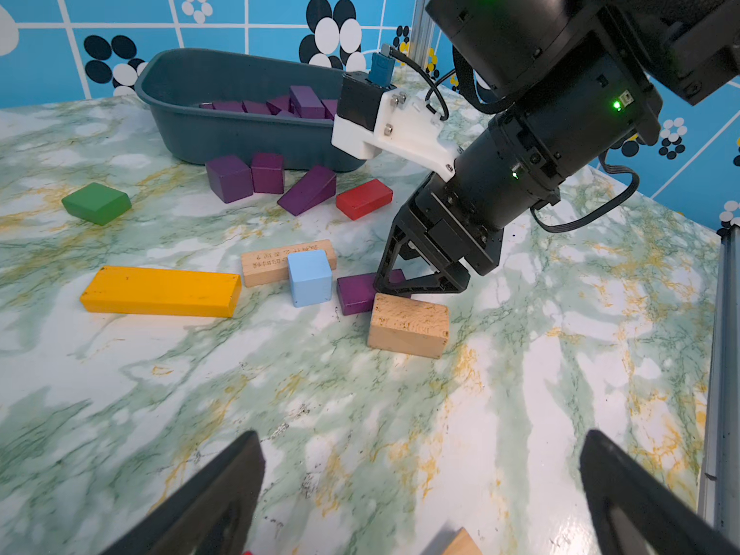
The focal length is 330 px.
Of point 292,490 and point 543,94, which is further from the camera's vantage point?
point 292,490

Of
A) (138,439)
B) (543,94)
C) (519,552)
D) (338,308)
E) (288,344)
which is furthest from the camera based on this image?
(338,308)

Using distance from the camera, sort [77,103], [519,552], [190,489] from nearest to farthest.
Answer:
[190,489], [519,552], [77,103]

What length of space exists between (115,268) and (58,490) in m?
0.132

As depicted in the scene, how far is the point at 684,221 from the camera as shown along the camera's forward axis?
469mm

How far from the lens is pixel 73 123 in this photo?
400 millimetres

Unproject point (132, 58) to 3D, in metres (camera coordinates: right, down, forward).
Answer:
(-0.302, -0.266, 0.455)

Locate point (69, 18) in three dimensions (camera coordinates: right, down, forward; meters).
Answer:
(-0.331, -0.272, 0.403)

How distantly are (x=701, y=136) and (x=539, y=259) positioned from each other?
17.13 inches

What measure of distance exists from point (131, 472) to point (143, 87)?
32.0cm

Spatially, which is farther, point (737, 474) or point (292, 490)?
point (737, 474)

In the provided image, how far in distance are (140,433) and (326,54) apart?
648 millimetres

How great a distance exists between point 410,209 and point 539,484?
0.192 meters

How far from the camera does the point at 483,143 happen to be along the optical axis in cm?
18.9

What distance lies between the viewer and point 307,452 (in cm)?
21.2

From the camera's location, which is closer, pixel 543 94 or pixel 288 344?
pixel 543 94

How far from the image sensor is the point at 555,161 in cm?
16.5

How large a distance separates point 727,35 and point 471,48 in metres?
0.103

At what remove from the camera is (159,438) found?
21.1cm

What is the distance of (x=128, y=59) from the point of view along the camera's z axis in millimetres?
454

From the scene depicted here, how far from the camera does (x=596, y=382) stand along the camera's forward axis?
0.261 meters

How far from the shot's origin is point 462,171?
201 mm

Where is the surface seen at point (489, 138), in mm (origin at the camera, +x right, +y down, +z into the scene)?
(73, -79, 185)
